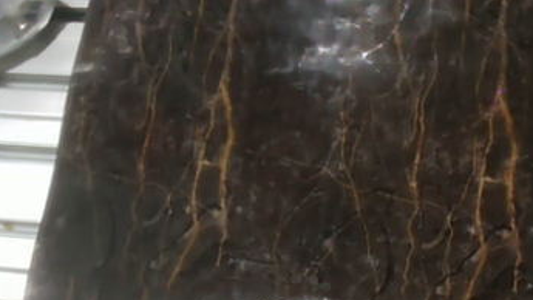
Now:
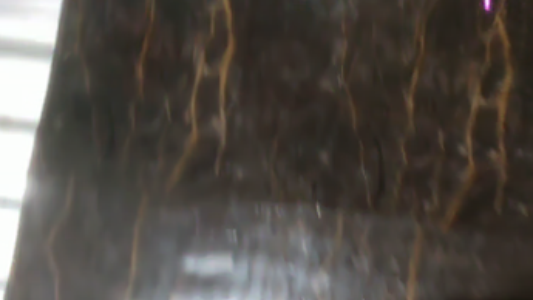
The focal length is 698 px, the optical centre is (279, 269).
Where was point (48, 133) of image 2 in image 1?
[50, 233]
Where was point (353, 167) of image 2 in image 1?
[359, 254]
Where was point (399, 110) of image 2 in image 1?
[403, 194]
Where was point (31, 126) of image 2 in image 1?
[35, 227]
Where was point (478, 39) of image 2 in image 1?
[479, 117]
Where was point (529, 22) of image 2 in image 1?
[531, 99]
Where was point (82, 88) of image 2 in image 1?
[83, 189]
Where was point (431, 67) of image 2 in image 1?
[434, 149]
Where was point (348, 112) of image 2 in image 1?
[351, 198]
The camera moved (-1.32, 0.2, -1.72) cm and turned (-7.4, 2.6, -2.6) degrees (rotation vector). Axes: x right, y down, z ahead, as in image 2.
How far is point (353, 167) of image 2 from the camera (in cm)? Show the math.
Same point in image 1: (359, 254)
Lens distortion: small
With the camera's turn undone = (359, 254) rotated by (7.4, -2.6, 2.6) degrees = (330, 166)
Disparity in x = 330 - 353 = -23 px
Pixels from centre = 330 - 279 = 51 px
Depth = (focal length * move right - pixels from centre * move ahead) / disparity = (698 * (-1.32) - 51 * (-1.72)) / (-23) = (-921.36 - (-87.72)) / (-23) = -833.64 / (-23) = 36.2 cm
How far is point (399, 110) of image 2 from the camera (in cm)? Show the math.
Same point in image 1: (403, 194)
Lens distortion: small
With the camera's turn undone = (403, 194) rotated by (7.4, -2.6, 2.6) degrees = (378, 107)
Disparity in x = 378 - 399 = -21 px
Pixels from centre = 378 - 279 = 99 px
Depth = (focal length * move right - pixels from centre * move ahead) / disparity = (698 * (-1.32) - 99 * (-1.72)) / (-21) = (-921.36 - (-170.28)) / (-21) = -751.08 / (-21) = 35.8 cm
